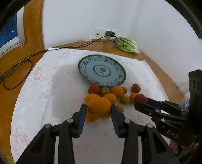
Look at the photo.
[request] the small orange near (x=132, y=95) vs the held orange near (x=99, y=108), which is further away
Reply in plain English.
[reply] The small orange sits farther back.
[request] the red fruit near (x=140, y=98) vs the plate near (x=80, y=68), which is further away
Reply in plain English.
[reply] The plate sits farther back.
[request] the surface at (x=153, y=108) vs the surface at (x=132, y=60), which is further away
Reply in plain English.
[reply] The surface at (x=132, y=60) sits farther back.
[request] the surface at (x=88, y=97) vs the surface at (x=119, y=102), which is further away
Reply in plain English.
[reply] The surface at (x=119, y=102) sits farther back.
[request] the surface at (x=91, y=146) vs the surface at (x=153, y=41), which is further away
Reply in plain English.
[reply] The surface at (x=153, y=41) sits farther back.
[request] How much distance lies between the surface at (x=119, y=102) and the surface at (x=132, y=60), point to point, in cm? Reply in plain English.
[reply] That's roughly 31.2 cm.
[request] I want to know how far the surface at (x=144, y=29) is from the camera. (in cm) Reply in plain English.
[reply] Estimated at 47.2 cm.
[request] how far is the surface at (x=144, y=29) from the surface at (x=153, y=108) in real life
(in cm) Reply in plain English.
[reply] About 73.9 cm, straight-line.
